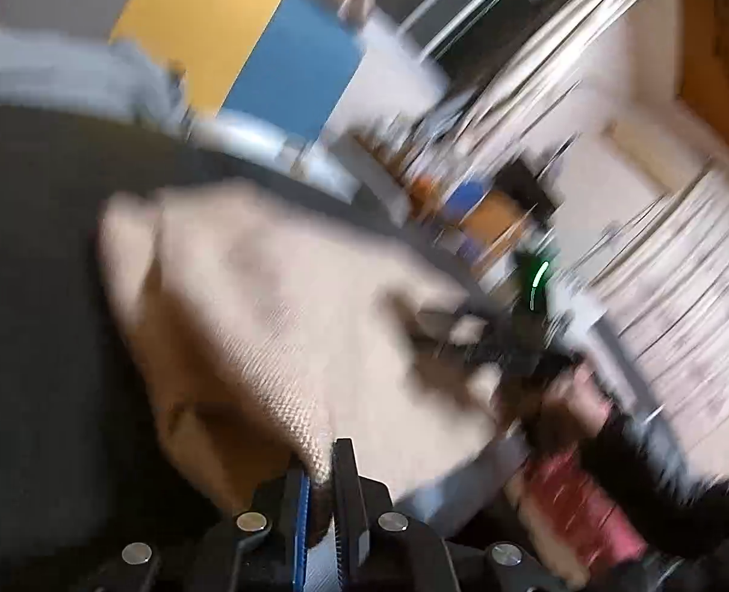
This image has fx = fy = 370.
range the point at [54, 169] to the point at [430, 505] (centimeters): 40
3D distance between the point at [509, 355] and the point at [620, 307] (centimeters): 314
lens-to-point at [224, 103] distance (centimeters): 89
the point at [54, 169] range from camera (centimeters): 21
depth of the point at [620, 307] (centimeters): 263
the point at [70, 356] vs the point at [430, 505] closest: point at [70, 356]
